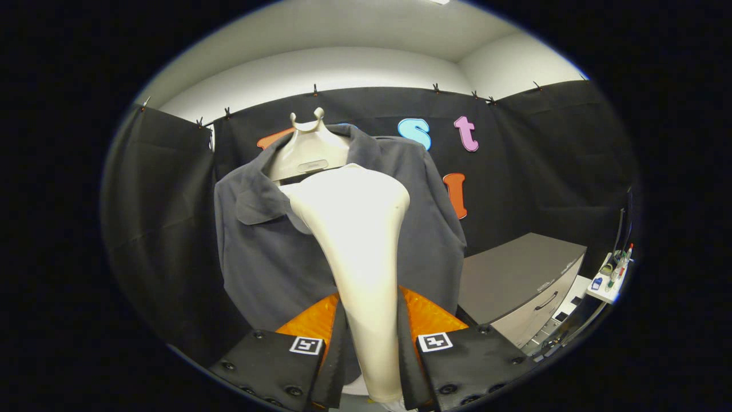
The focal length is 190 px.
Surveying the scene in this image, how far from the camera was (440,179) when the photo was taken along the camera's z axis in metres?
0.32

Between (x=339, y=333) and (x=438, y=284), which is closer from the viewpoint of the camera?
(x=339, y=333)

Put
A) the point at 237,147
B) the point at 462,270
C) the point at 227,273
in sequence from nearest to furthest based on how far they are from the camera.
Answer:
the point at 227,273
the point at 462,270
the point at 237,147

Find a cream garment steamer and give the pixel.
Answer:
(358, 240)

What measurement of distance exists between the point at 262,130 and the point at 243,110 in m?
0.27

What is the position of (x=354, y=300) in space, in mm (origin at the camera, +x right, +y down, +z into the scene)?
(-11, 65, 109)

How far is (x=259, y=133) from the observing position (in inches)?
32.97

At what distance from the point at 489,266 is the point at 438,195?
0.35m

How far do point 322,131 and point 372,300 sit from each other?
31.4 centimetres

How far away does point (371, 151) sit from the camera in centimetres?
28.5

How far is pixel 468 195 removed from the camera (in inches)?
43.46

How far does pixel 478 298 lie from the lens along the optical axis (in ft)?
1.10

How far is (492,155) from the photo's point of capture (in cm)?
111.4

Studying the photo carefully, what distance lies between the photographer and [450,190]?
42.25 inches

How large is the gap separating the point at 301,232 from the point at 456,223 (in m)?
0.26

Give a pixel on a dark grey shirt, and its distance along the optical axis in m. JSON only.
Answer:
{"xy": [262, 251], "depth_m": 0.262}

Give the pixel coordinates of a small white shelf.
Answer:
(603, 292)

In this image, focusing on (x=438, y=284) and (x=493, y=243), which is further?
(x=493, y=243)

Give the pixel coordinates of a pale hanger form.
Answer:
(309, 150)

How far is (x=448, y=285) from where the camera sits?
0.989 ft

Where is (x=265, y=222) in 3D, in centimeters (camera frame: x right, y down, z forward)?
(-16.3, 1.7, 25.8)

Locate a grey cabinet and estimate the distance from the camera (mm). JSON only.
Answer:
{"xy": [523, 278], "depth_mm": 347}
